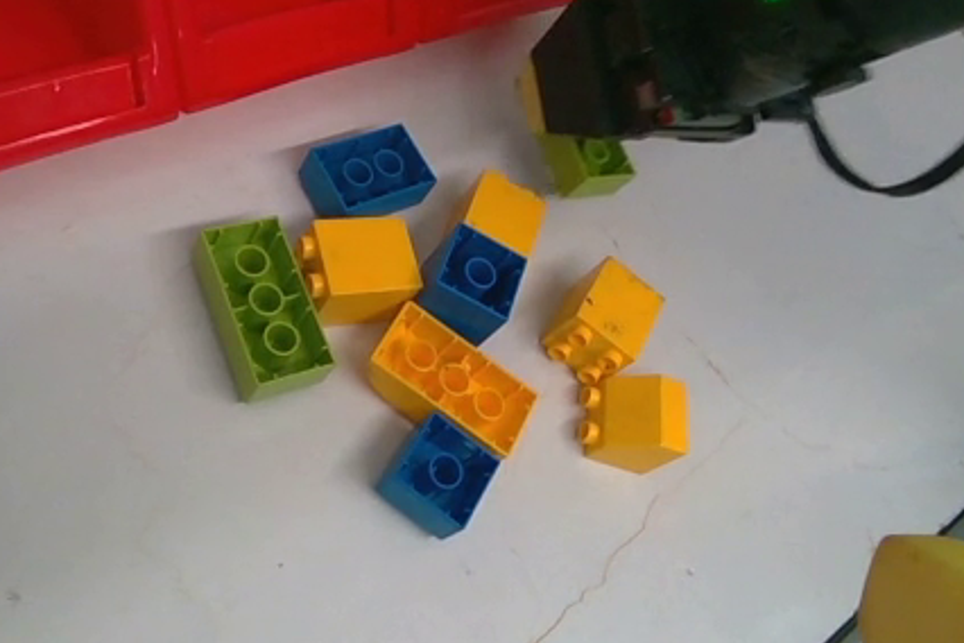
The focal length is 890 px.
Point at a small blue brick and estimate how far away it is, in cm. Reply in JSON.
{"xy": [437, 476], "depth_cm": 32.7}
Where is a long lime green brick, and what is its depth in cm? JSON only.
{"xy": [261, 311], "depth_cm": 33.1}
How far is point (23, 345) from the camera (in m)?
0.31
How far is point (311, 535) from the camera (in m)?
0.31
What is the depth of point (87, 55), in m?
0.36
